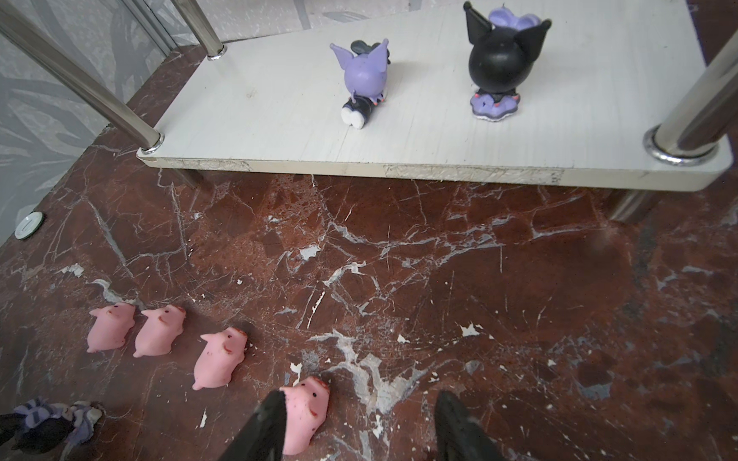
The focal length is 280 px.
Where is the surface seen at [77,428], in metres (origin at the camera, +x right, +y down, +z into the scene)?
(-0.256, 0.162, 0.234)

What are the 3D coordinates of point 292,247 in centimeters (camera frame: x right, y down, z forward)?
(-7.8, 1.7, 28.7)

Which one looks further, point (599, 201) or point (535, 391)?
point (599, 201)

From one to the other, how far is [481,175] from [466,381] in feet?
0.44

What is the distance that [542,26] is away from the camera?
158 mm

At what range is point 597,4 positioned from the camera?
24.3cm

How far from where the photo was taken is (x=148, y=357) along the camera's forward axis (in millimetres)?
267

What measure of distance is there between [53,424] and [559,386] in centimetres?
38.3

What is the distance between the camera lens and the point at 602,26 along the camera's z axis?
0.755 feet

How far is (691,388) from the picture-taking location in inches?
6.63

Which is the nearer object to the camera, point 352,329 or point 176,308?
point 352,329

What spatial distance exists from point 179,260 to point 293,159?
19.1 cm

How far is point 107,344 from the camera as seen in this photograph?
26.9cm

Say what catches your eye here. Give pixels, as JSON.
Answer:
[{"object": "chrome posts", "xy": [707, 90]}]

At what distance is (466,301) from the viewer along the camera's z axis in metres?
0.22

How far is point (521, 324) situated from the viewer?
204mm

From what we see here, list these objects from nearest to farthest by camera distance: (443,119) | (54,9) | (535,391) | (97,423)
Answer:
(535,391) < (443,119) < (97,423) < (54,9)

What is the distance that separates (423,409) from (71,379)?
0.36 m
